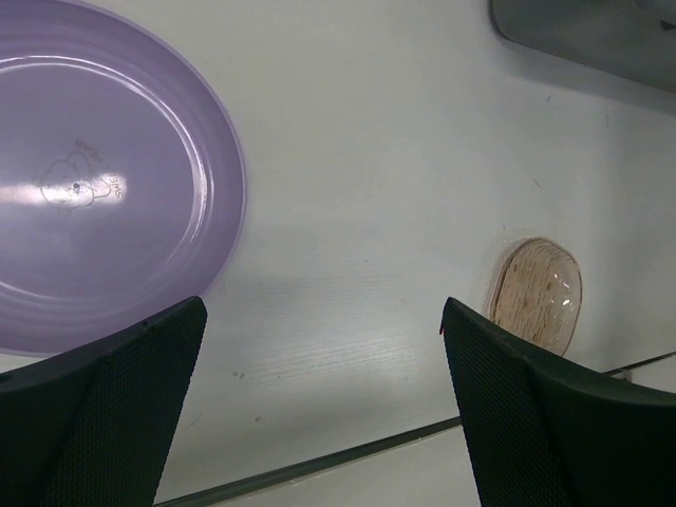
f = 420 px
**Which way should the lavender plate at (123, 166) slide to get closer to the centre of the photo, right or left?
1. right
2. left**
1.

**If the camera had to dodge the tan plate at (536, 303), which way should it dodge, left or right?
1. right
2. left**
2.

